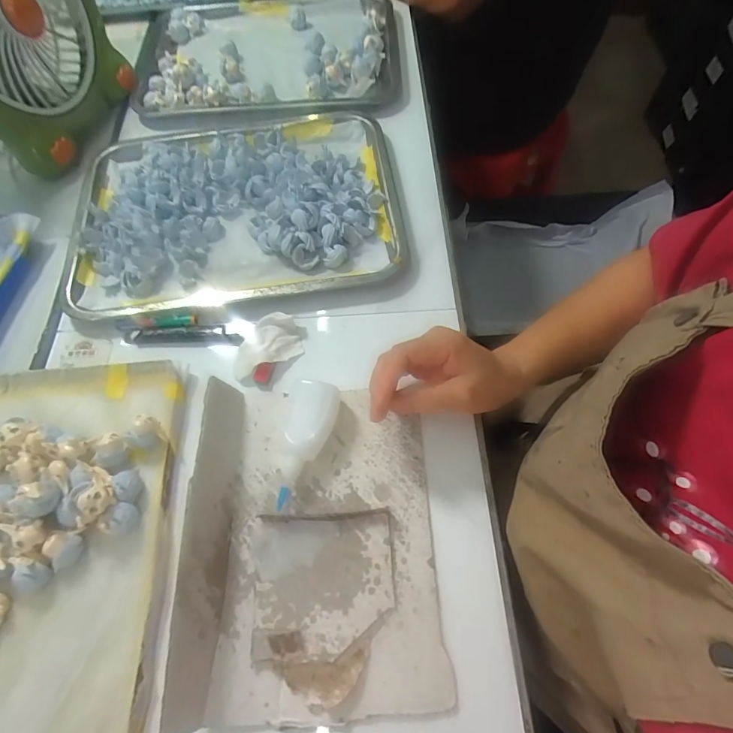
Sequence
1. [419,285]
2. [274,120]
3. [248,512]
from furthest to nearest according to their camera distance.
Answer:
[274,120]
[419,285]
[248,512]

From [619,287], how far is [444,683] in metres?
0.342

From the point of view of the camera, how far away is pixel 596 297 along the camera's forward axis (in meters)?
0.380

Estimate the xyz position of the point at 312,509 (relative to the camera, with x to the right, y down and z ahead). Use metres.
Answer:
(-0.043, 0.113, 0.338)

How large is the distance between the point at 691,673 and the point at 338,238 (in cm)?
40.6

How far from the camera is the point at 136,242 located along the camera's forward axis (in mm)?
459

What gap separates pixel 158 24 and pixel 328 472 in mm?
697

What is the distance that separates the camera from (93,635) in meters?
0.309

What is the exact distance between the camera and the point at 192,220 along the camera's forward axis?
0.464 meters

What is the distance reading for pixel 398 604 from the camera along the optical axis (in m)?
0.306

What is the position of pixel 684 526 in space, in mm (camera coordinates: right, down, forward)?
(163, 82, 220)

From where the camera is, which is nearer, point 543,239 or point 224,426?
point 224,426

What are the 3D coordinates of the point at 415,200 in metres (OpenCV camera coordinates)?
(0.054, -0.181, 0.467)

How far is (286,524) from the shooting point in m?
0.330

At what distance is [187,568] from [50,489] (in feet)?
0.436

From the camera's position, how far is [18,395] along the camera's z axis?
0.382 m

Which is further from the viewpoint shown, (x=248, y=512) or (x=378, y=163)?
(x=378, y=163)

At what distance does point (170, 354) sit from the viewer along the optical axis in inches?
16.08

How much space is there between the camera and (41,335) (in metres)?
0.428

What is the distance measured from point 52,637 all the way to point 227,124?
0.551 meters

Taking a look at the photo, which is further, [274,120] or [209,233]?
[274,120]

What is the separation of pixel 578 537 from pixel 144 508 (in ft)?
1.045

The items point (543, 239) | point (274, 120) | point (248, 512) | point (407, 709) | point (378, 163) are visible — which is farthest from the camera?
point (543, 239)
